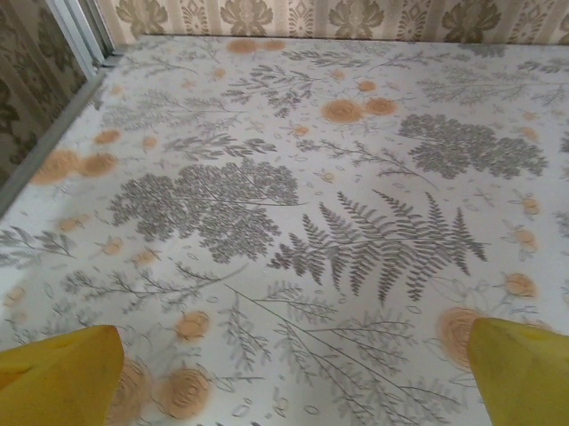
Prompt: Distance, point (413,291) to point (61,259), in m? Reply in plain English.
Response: approx 0.256 m

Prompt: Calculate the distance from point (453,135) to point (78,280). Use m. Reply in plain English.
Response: About 0.344 m.

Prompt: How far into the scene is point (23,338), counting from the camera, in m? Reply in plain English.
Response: Approximately 0.220 m.

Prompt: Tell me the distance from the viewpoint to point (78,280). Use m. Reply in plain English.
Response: Roughly 0.245 m from the viewpoint.

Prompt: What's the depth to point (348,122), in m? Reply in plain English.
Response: 0.345 m, roughly.

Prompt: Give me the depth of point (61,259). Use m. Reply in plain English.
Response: It's 0.256 m away.

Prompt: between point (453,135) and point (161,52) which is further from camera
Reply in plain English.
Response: Point (161,52) is further away.

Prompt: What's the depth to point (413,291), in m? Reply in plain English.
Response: It's roughly 0.234 m from the lens.

